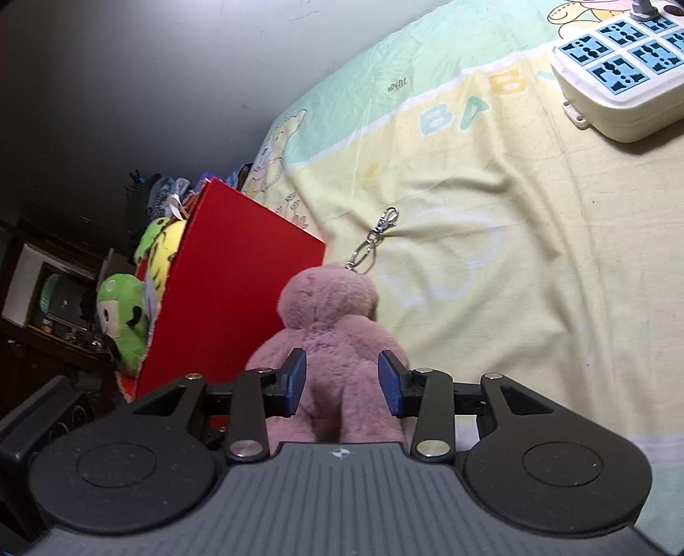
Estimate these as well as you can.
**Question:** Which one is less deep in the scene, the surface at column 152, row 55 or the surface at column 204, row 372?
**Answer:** the surface at column 204, row 372

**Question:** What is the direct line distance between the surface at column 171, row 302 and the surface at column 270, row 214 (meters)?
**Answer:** around 0.114 m

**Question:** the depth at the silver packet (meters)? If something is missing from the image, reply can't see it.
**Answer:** can't see it

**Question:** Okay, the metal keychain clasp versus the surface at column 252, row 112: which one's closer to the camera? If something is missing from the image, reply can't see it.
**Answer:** the metal keychain clasp

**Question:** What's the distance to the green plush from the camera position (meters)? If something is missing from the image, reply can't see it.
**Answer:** around 0.303 m

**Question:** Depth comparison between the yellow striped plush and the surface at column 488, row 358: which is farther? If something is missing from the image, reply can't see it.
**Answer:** the yellow striped plush

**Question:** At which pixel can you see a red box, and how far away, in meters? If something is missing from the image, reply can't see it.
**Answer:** column 222, row 308, 0.226 m

